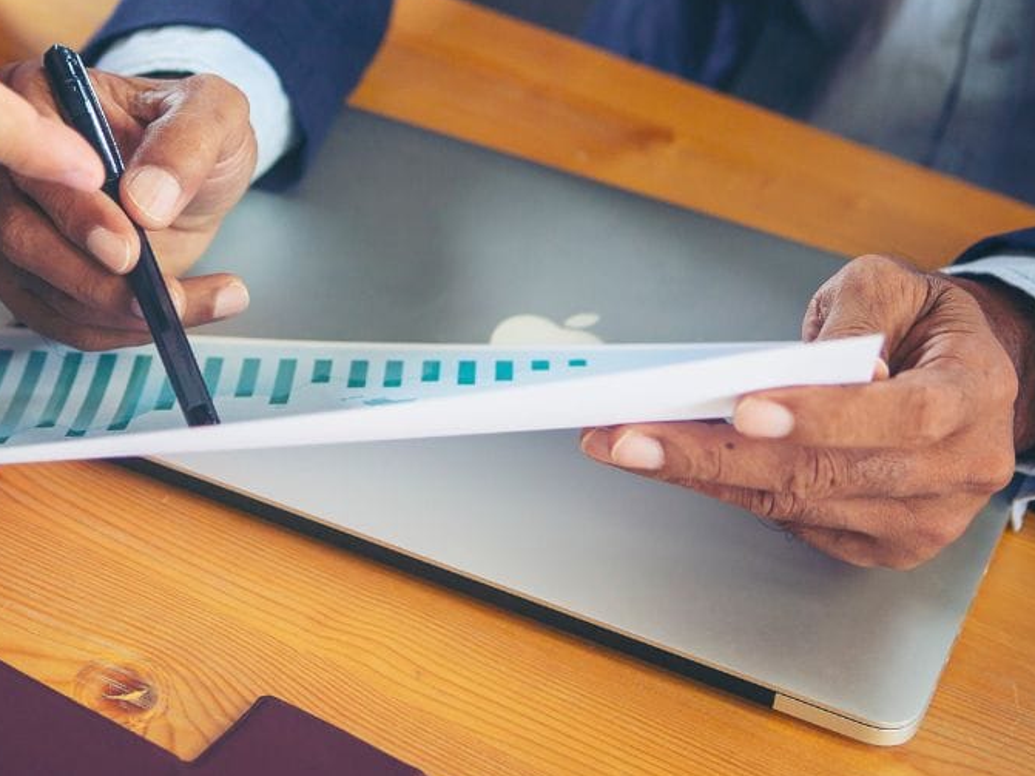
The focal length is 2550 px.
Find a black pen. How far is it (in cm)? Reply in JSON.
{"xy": [145, 264], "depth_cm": 69.0}
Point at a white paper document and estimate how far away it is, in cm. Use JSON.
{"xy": [292, 397], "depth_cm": 67.5}
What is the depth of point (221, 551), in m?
0.678
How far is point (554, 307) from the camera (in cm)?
74.6
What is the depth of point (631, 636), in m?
0.650
